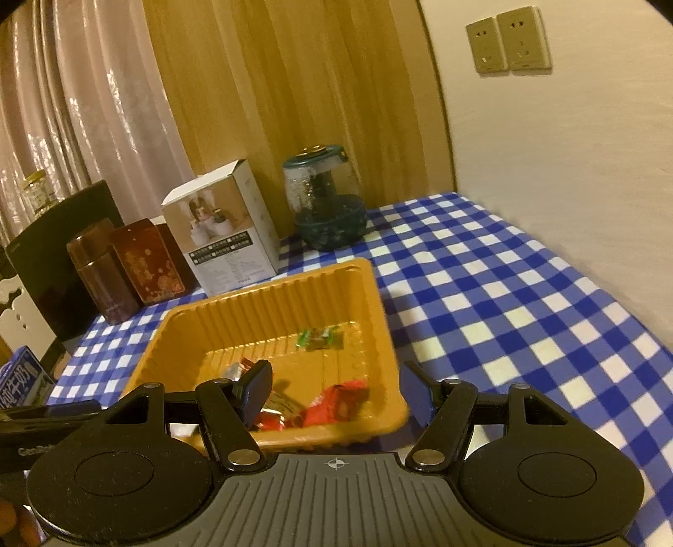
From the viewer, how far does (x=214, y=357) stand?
15.06 inches

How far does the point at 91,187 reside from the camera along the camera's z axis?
0.713 meters

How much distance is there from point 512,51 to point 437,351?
0.401 m

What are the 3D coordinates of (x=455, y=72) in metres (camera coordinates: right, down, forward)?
(0.216, -0.396, 0.439)

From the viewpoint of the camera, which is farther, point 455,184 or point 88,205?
point 88,205

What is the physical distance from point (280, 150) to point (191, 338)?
37.0cm

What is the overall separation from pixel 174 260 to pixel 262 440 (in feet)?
1.414

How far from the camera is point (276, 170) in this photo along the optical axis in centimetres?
55.8

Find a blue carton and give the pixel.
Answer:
(21, 379)

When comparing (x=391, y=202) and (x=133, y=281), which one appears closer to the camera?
(x=133, y=281)

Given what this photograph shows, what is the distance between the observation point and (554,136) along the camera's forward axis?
0.290m

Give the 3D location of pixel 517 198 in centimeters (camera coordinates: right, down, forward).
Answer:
(29.0, -14.7, 42.9)

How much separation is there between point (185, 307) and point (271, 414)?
0.683 ft

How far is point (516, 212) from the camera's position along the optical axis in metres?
0.443

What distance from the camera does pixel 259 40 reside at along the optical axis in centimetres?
41.9

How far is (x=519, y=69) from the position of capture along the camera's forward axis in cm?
28.8

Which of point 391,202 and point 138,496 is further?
point 391,202

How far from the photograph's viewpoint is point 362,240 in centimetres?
54.0
